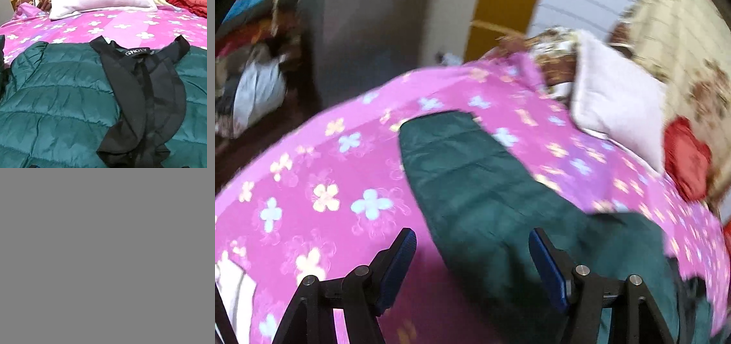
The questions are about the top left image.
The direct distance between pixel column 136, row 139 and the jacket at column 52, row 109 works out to 9.8 centimetres.
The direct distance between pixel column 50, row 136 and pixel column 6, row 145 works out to 5.5 centimetres.
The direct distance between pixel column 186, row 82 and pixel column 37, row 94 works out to 19.3 centimetres.
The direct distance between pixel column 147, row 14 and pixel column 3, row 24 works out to 137.6 centimetres.
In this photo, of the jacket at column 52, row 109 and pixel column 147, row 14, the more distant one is pixel column 147, row 14.
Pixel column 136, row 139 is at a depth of 12.7 centimetres.
